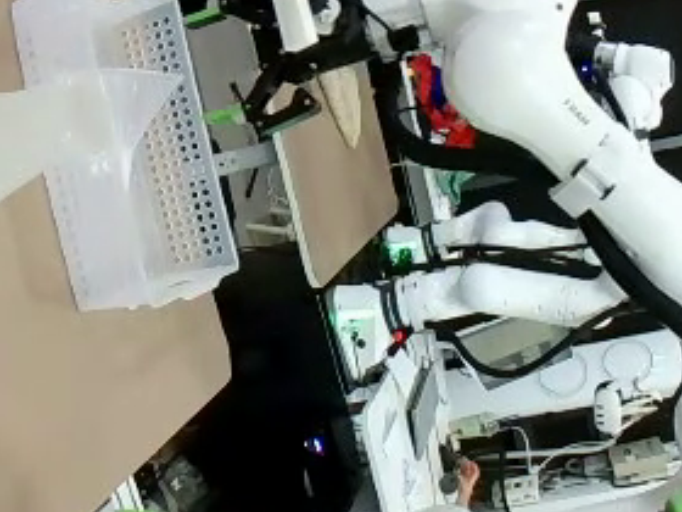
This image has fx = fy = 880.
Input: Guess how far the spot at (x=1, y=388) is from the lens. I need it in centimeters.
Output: 59.0 cm
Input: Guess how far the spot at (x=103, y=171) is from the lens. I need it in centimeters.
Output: 68.8 cm
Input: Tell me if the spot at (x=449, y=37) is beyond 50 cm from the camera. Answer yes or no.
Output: yes
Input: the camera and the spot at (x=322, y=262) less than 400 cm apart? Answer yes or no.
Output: yes
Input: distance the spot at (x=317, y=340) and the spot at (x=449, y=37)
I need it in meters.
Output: 1.337 m
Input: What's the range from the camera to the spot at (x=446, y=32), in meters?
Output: 0.711 m
